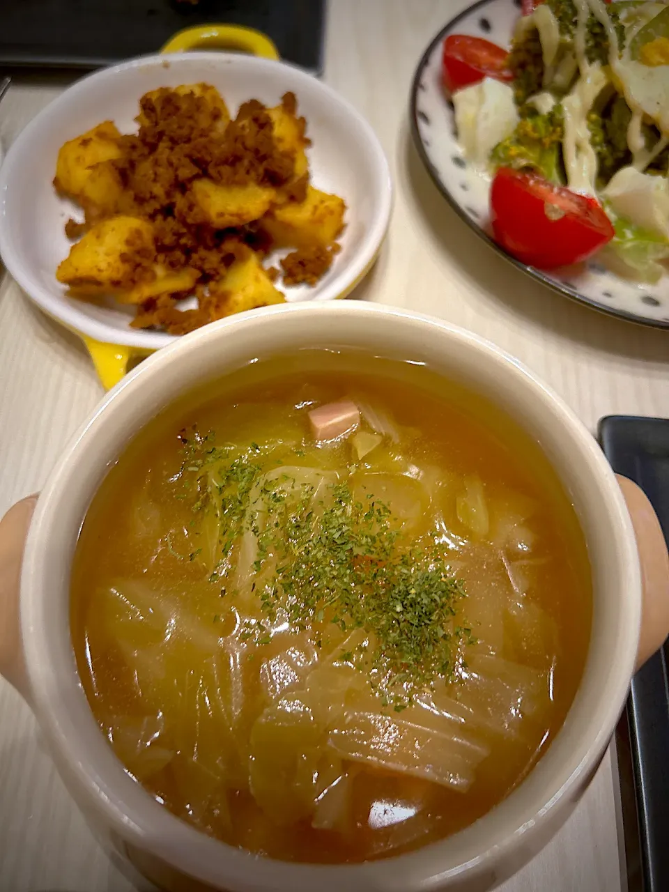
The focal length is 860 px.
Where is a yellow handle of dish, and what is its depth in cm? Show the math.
Position in the image: (222, 40)
Endpoints: (168, 40), (274, 44)
Span in the image = sqrt((274 - 168)**2 + (44 - 40)**2) = 106 px
Real span ~ 3.8 cm
Depth = focal length * real span / span in the image = 860 * 3.8 / 106 = 30.8 cm
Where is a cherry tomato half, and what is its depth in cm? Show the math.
Position in the image: (545, 220)
Endpoints: (490, 197), (604, 244)
Span in the image = sqrt((604 - 490)**2 + (244 - 197)**2) = 123 px
Real span ~ 3.8 cm
Depth = focal length * real span / span in the image = 860 * 3.8 / 123 = 26.6 cm
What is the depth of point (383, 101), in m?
0.324
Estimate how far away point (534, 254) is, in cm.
26.6
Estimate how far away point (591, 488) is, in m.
0.173
